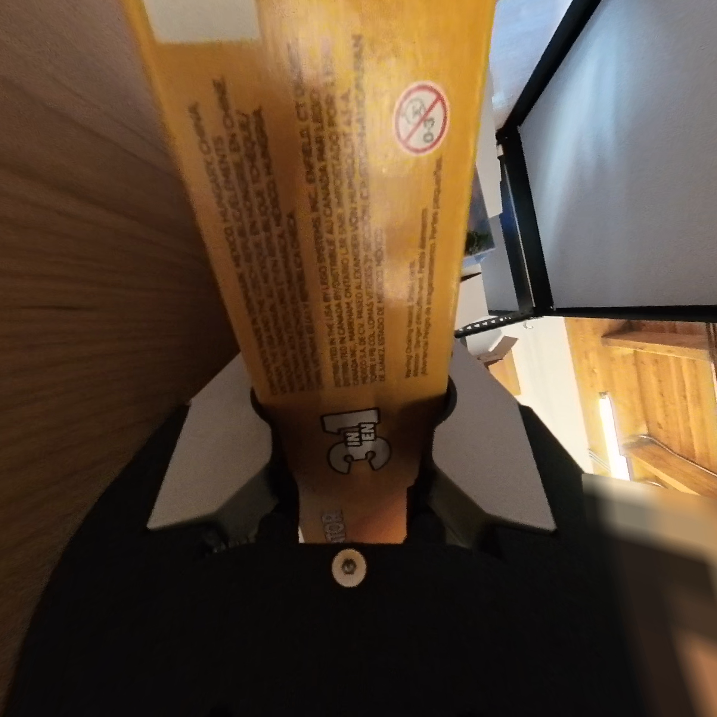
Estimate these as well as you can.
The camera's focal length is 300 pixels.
> Tell me which of the spot at pixel (633,160) and the yellow toy-brick box at (318,217) sits nearer to the lens.
The yellow toy-brick box at (318,217)
> Estimate, in the real 3D scene, the distance from the yellow toy-brick box at (318,217) to the spot at pixel (222,487). No need to be exact. Don't use digits.
Sixty-one millimetres
> Depth of the spot at pixel (11,110) from the viewer? No need to be exact. Don't use digits.
One hundred millimetres
> As seen in the photo, which lies farther from the camera: the spot at pixel (222,487) or the spot at pixel (526,252)?
The spot at pixel (526,252)
> please estimate depth for the spot at pixel (271,391)
No need to be exact. Don't use digits.
Eighty-two millimetres
